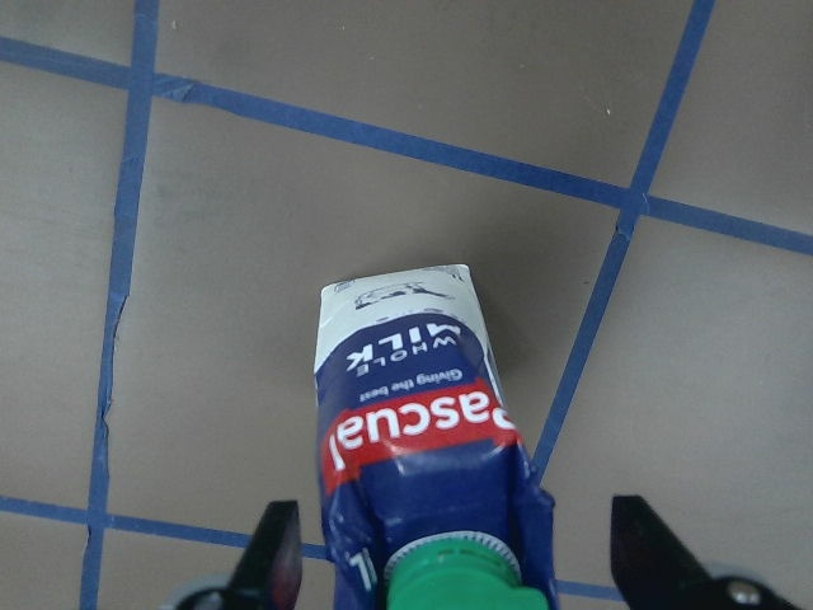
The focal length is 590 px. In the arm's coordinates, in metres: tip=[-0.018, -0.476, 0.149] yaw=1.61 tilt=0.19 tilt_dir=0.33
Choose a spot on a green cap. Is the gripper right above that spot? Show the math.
Green cap: pixel (447, 572)
Spot straight below the gripper: (415, 336)
Error right in the picture ≈ -0.005 m, ignoring height (the point only appears right of the landing spot because of the viewpoint)
Error up in the picture ≈ 0.014 m, ignoring height (the point only appears below the landing spot because of the viewpoint)
Picture right, in the arm's axes = (cos(yaw), sin(yaw)) = (cos(1.61), sin(1.61)) = (-0.039, 0.999)
Picture up, in the arm's axes = (-sin(yaw), cos(yaw)) = (-0.999, -0.039)
Move = error right * picture right + error up * picture up = -0.005 * (-0.039, 0.999) + 0.014 * (-0.999, -0.039) = (-0.014, -0.006) m
Target = tip + move = (-0.018, -0.476) + (-0.014, -0.006) = (-0.032, -0.482) m
Length of the move = sqrt((-0.014)^2 + (-0.006)^2) = 0.015 m
Lined up (within 0.02 m)? 0.015 < 0.02, so yes
